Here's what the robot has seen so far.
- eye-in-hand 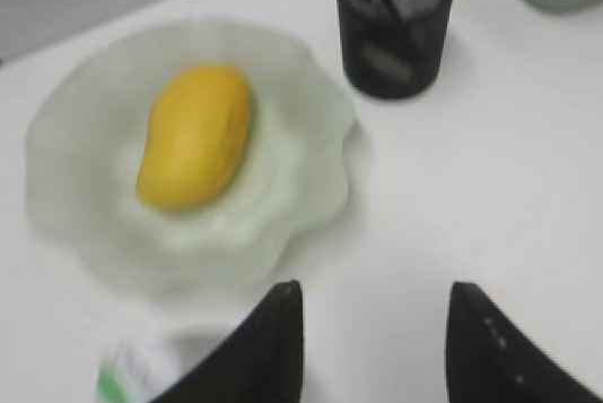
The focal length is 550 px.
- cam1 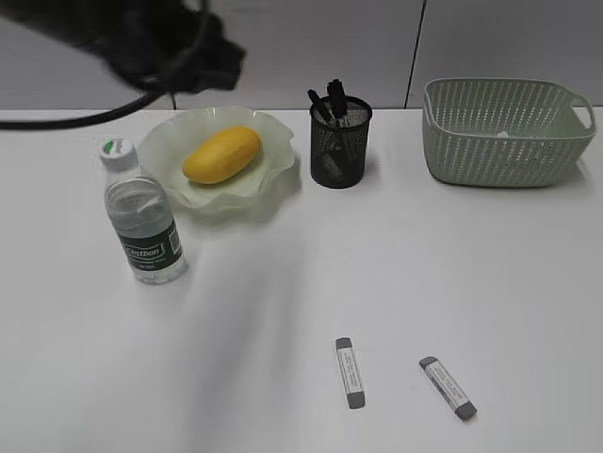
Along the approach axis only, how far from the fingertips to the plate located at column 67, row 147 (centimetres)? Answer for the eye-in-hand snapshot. 25.1 cm
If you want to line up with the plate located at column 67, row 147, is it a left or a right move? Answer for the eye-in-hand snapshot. left
